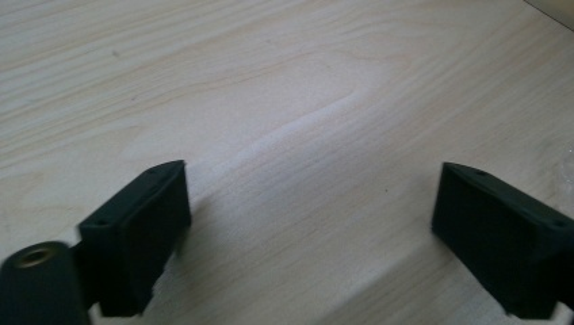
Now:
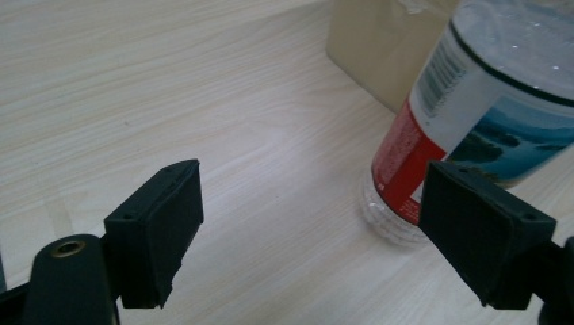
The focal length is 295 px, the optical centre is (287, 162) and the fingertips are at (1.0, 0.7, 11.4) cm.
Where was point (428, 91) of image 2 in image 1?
out of view
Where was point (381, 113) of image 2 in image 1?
[558, 37]
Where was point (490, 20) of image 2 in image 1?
out of view
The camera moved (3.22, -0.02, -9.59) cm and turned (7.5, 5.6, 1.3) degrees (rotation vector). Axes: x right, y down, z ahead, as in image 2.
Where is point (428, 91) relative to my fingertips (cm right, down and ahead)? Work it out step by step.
Match in image 1: out of view, so can't triangulate
Depth by eye ≈ 11.9 cm
Right of the camera = (x - centre x) * depth / focal length = (428 - 287) * 11.9 / 295 = 5.7 cm
Down from the camera = (y - centre y) * depth / focal length = (91 - 162) * 11.9 / 295 = -2.9 cm
From the fingertips = (right, down, depth) - fingertips = (5.7, -2.9, 11.9) - (1.0, 0.7, 11.4) = (4.7, -3.6, 0.5) cm
Would closing now pinch that exact spot? no
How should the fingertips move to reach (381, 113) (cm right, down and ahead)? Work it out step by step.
Match in image 1: (558, 37)
Lens distortion: small
Corrected for the turn = (558, 37) rotated by (-7.5, -5.6, -1.3) degrees = (497, 83)
Parallax in x = 497 - 381 = 116 px
Pixels from centre = 497 - 287 = 210 px
Depth = (focal length * move right - pixels from centre * move ahead) / parallax = (295 * 3.22 - 210 * (-9.59)) / 116 = (949.9 - (-2013.9)) / 116 = 2963.8 / 116 = 25.6 cm
Right of the camera = (x - centre x) * depth / focal length = (381 - 287) * 25.6 / 295 = 8.2 cm
Down from the camera = (y - centre y) * depth / focal length = (113 - 162) * 25.6 / 295 = -4.3 cm
From the fingertips = (right, down, depth) - fingertips = (8.2, -4.3, 25.6) - (1.0, 0.7, 11.4) = (7.2, -5.0, 14.2) cm
Would closing now pinch that exact spot? no
